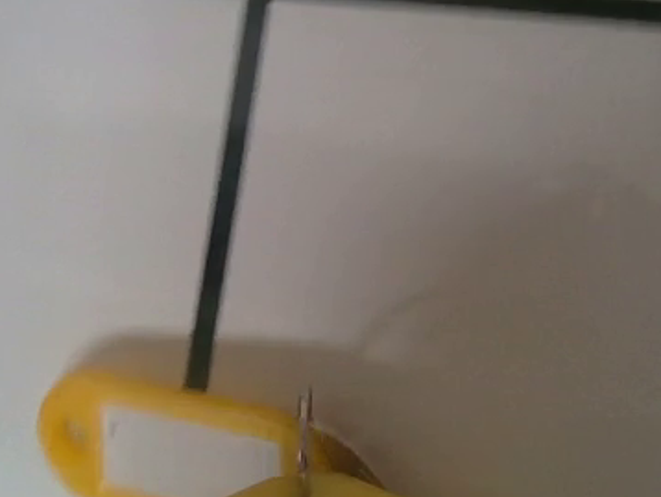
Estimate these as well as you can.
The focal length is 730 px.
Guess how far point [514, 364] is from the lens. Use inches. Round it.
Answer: 4 inches.
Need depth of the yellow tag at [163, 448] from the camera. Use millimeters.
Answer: 109 millimeters.
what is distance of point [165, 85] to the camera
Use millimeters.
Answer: 110 millimeters.
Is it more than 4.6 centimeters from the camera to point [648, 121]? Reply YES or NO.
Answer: YES.
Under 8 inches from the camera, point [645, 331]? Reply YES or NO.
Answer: YES.
